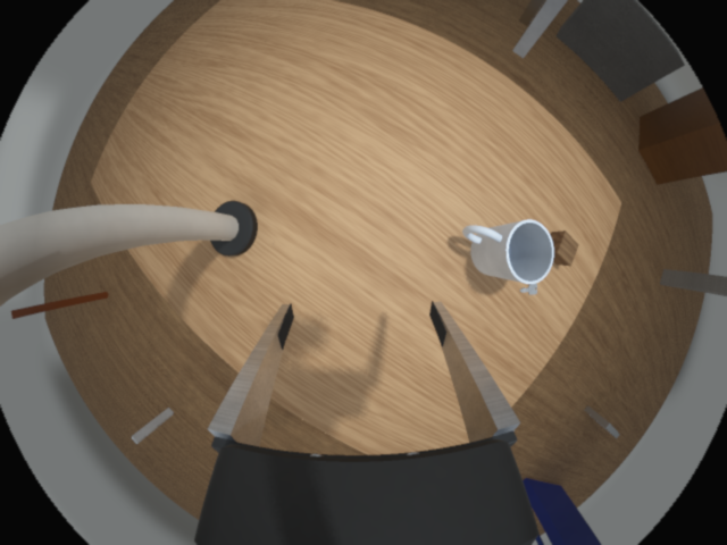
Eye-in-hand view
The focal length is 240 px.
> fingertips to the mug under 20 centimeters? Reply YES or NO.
NO
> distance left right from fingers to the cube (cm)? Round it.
right 32 centimeters
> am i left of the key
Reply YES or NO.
YES
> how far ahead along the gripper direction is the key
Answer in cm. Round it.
approx. 13 centimeters
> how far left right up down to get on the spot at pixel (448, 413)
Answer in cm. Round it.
right 15 centimeters / down 28 centimeters
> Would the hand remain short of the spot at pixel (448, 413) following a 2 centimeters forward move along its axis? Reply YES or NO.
YES
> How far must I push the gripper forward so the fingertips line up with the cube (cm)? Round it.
approx. 12 centimeters
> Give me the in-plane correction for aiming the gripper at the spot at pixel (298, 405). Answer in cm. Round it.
left 11 centimeters / down 27 centimeters
